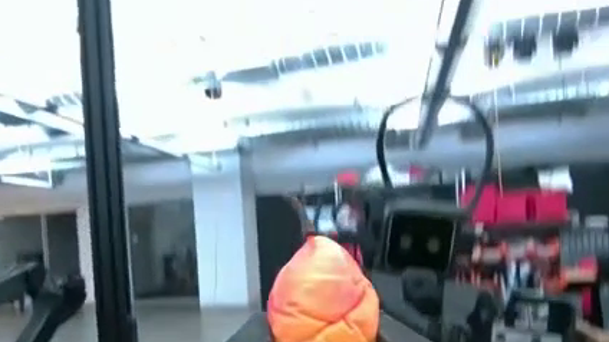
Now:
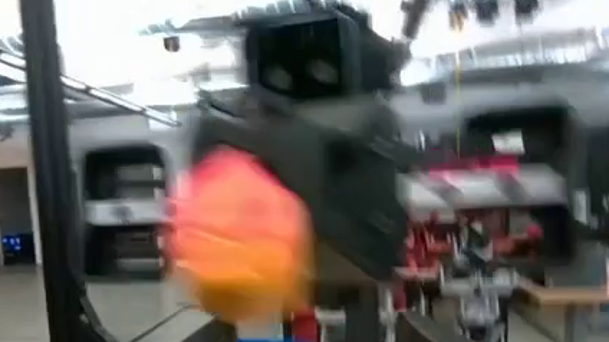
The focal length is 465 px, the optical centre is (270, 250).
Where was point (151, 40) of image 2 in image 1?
[194, 90]
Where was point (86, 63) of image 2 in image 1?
[135, 116]
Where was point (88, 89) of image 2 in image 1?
[134, 139]
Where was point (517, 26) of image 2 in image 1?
[556, 62]
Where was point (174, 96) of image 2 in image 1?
[215, 142]
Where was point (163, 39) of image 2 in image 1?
[204, 89]
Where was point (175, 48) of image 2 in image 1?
[217, 95]
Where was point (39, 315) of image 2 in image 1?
out of view
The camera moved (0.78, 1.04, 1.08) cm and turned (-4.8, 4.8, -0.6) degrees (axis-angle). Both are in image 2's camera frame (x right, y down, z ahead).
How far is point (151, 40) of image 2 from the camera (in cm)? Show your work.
Match in image 1: (194, 90)
Lens distortion: small
Corrected for the turn = (194, 90) rotated by (4.8, -4.8, 0.6) degrees = (152, 41)
Disparity in x = 152 - 151 = 1 px, too small to triangulate
Depth: about 423.8 cm
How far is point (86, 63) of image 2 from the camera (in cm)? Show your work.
Match in image 1: (135, 116)
Lens distortion: small
Corrected for the turn = (135, 116) rotated by (4.8, -4.8, 0.6) degrees = (89, 66)
Disparity in x = 89 - 86 = 3 px, too small to triangulate
Depth: about 435.3 cm
